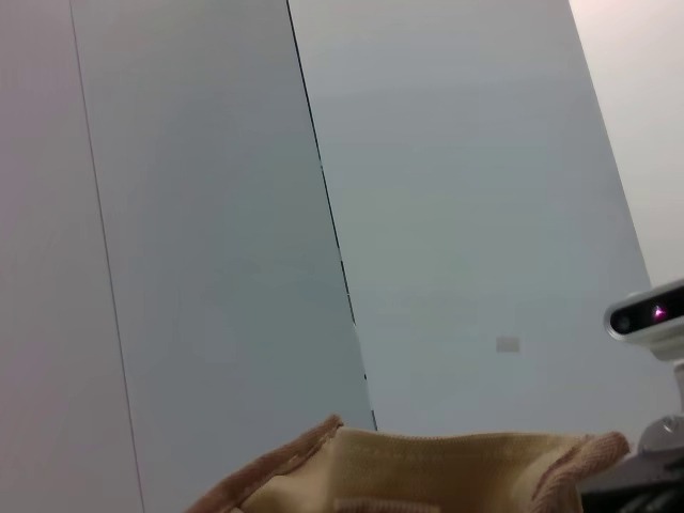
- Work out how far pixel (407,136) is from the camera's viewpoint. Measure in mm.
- 927 mm.
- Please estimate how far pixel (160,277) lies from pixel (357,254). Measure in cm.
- 36 cm.
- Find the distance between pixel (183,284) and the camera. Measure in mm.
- 628 mm.
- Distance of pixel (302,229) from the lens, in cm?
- 83 cm.
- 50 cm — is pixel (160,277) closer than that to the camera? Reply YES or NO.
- NO.
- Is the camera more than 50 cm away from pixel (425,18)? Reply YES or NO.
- YES.
